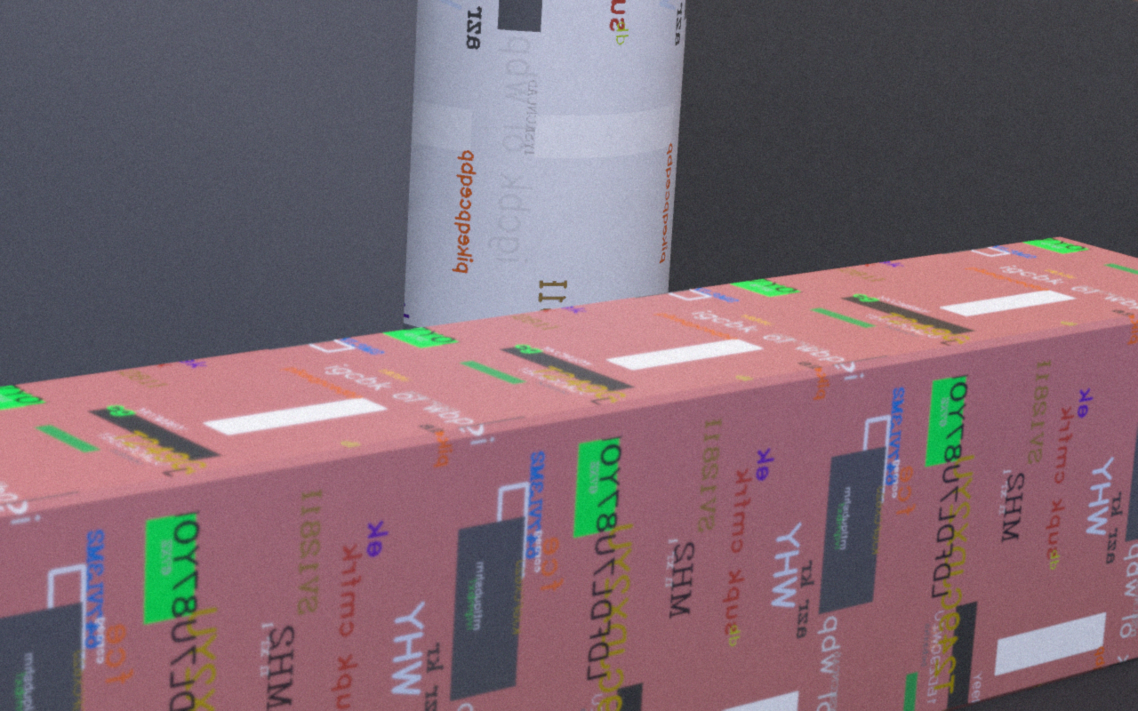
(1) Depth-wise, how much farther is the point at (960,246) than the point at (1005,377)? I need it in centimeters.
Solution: 26.2
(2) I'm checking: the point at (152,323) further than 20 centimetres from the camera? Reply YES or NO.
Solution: YES
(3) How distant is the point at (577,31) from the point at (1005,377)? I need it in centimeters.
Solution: 15.6
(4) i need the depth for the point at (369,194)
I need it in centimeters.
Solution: 47.5
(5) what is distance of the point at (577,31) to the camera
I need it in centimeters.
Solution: 50.6
